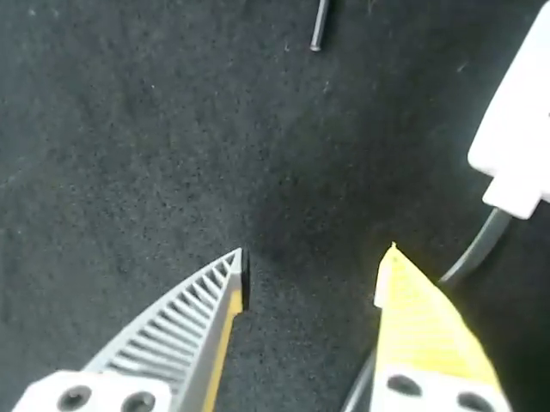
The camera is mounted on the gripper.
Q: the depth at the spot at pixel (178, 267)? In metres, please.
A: About 0.138 metres
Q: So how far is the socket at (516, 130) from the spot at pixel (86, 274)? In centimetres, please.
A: About 14.5 centimetres
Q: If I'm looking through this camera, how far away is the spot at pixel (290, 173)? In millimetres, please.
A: About 125 millimetres
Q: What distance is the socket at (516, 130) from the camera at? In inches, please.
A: About 3.8 inches
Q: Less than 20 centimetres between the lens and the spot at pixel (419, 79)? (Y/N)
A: Y
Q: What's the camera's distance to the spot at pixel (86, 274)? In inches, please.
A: About 5.8 inches
